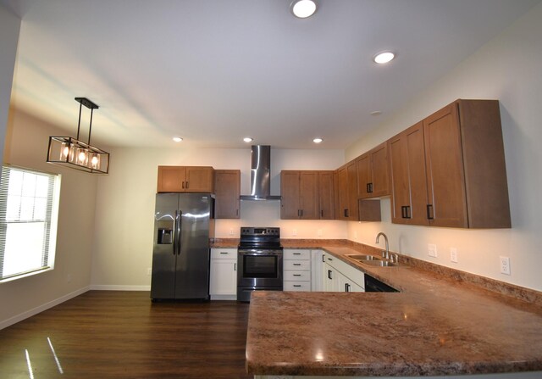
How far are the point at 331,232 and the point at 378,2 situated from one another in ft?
12.8

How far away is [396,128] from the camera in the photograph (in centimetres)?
311

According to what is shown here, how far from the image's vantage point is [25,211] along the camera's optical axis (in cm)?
341

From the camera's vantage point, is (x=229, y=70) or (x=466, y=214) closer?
(x=466, y=214)

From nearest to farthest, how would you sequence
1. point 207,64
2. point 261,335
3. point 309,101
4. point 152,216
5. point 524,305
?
point 261,335, point 524,305, point 207,64, point 309,101, point 152,216

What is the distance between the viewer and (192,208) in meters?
4.19

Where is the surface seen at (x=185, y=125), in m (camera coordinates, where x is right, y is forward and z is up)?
(-1.27, 3.62, 0.94)

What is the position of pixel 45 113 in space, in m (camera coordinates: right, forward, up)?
(-2.98, 3.24, 1.01)

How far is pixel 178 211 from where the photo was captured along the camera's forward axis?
417cm

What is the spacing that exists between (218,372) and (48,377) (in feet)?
4.92

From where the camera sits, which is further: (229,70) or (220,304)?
(220,304)

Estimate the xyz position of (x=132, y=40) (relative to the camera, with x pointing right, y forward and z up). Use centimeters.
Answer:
(-104, 184, 112)

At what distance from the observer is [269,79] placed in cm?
236

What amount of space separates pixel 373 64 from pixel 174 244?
3.78m

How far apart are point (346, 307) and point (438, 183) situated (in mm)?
1222

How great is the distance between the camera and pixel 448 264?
2.27 metres

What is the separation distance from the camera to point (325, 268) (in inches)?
155

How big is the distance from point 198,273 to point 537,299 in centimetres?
391

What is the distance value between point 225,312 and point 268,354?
10.3 ft

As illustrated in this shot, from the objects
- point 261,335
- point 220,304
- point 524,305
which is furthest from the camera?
point 220,304

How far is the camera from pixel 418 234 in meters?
2.71

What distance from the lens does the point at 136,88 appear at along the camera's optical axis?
2.55 m

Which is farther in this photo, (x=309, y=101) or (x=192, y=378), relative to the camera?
(x=309, y=101)
